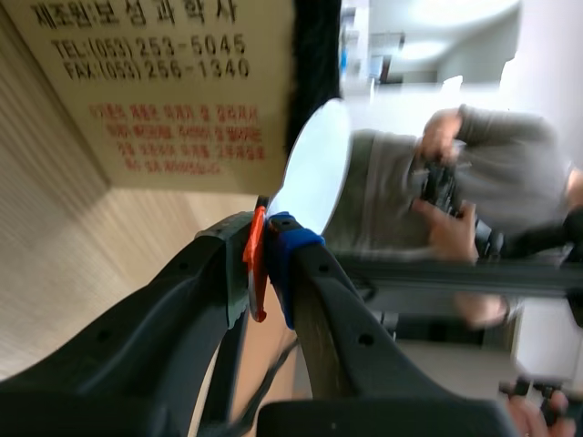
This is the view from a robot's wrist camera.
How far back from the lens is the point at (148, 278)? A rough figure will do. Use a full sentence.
The point at (148, 278) appears at a camera distance of 22 centimetres.
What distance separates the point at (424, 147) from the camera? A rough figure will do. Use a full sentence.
As far as I can tell, the point at (424, 147) is 100 centimetres from the camera.
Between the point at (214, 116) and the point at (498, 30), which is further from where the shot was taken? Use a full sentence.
Depth comparison of the point at (498, 30) and the point at (214, 116): the farther is the point at (498, 30).
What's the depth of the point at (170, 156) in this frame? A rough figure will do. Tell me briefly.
The depth of the point at (170, 156) is 15 centimetres.
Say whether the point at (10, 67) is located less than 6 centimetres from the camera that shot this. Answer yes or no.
no
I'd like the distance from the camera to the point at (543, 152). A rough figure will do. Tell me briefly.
The point at (543, 152) sits 92 centimetres from the camera.
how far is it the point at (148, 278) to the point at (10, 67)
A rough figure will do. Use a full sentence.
As the crow flies, the point at (148, 278) to the point at (10, 67) is 13 centimetres.
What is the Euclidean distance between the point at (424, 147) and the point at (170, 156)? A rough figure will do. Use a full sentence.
Taking depth into account, the point at (424, 147) and the point at (170, 156) are 95 centimetres apart.
